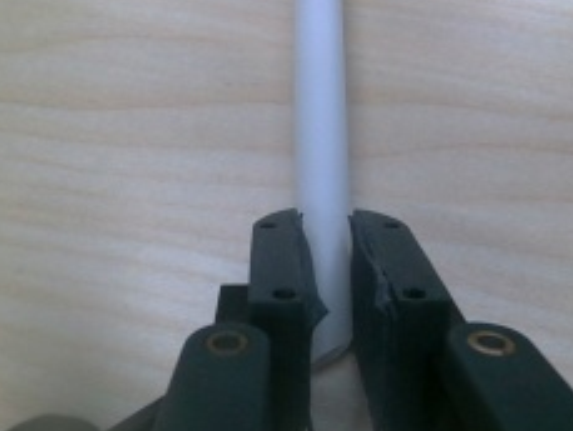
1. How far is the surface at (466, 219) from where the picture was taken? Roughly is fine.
That's 12 cm.
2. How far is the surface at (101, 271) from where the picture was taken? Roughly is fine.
That's 12 cm.
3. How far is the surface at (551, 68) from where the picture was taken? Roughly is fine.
That's 14 cm.
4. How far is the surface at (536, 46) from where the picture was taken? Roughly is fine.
That's 14 cm.
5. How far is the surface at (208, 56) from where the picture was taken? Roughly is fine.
That's 15 cm.
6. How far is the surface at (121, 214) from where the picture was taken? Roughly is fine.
That's 13 cm.
